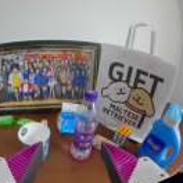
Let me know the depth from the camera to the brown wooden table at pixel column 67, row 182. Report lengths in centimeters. approx. 27.1 cm
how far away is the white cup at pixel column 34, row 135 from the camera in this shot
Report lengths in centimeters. approx. 32.7 cm
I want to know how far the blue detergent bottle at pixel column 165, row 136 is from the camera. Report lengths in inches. approx. 11.3 in
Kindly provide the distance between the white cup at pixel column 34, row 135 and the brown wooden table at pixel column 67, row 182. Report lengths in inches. approx. 7.1 in
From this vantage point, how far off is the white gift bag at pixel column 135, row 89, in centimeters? approx. 42.3 cm
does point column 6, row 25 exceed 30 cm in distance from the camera yes
